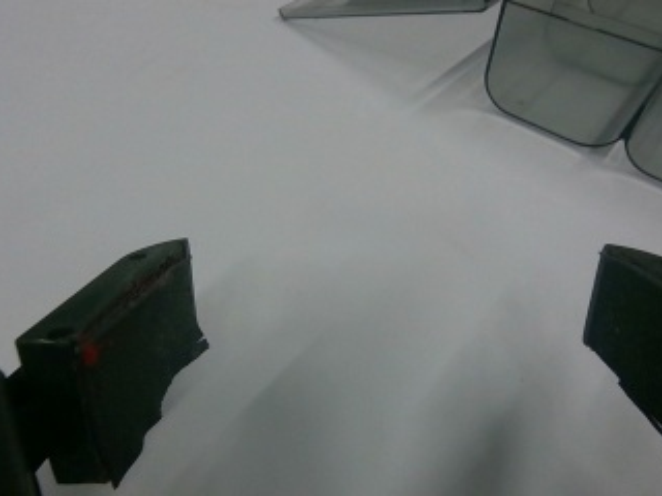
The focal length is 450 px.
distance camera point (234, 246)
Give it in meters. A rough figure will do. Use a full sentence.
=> From the lens, point (234, 246) is about 0.15 meters away.
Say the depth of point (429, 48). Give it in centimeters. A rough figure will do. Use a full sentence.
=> The camera is separated from point (429, 48) by 23 centimeters.
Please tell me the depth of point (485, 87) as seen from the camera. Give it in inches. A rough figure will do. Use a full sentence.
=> The distance from the camera to point (485, 87) is 8 inches.
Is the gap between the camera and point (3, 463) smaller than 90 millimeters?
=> yes
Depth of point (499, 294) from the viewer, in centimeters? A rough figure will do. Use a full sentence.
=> From the lens, point (499, 294) is about 14 centimeters away.
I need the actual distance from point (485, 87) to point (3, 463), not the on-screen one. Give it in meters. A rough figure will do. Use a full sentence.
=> The distance separating point (485, 87) and point (3, 463) is roughly 0.20 meters.
